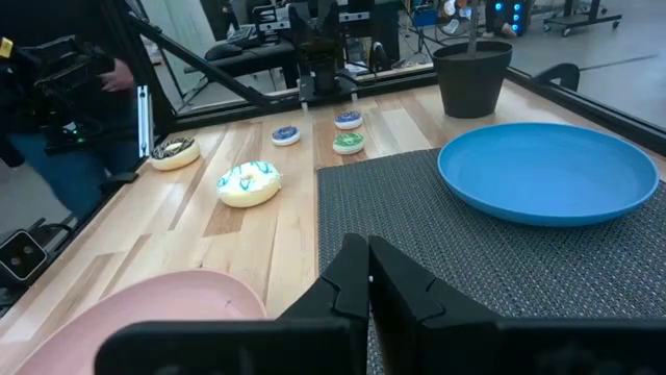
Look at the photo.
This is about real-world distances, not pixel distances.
[request] Checking: how far is the spot at pixel 44,130 from the spot at pixel 194,16? Use a full sentence.
[reply] From the spot at pixel 44,130 to the spot at pixel 194,16 it is 296.2 centimetres.
[request] Depth of the spot at pixel 194,16 from the viewer? Use a full sentence.
[reply] In camera coordinates, the spot at pixel 194,16 has a depth of 319.9 centimetres.
[request] Find the depth of the spot at pixel 118,114. Use a full sentence.
[reply] Measured from the camera, the spot at pixel 118,114 is 79.8 centimetres away.
[request] Compared with the spot at pixel 435,314, is the spot at pixel 194,201 farther from the camera?
[reply] Yes.
[request] What's the distance from my viewpoint to the spot at pixel 44,130? Use a full sentence.
[reply] The camera is separated from the spot at pixel 44,130 by 74.9 centimetres.
